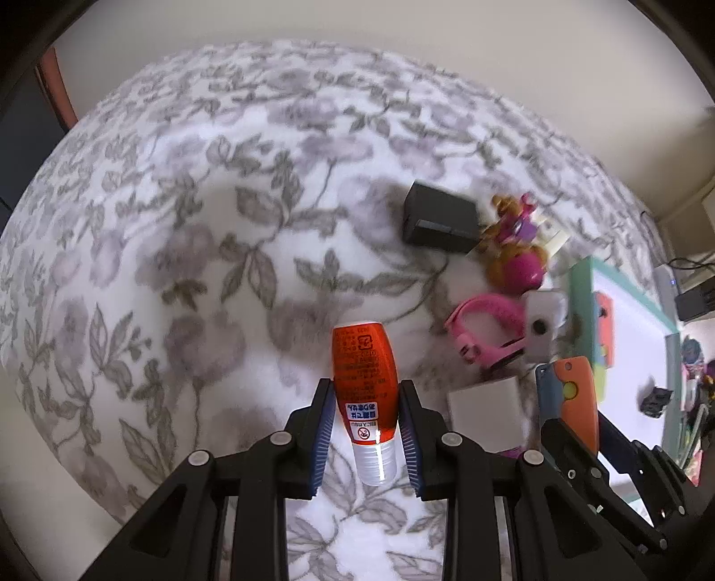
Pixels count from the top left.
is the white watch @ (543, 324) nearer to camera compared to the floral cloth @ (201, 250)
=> Yes.
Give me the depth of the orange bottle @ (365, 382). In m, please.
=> 0.108 m.
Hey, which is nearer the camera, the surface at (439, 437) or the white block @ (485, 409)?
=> The surface at (439, 437).
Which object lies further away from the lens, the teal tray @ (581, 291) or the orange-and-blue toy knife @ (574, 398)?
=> The teal tray.
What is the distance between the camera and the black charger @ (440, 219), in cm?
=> 16.7 cm.
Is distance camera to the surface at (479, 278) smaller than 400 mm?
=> Yes.
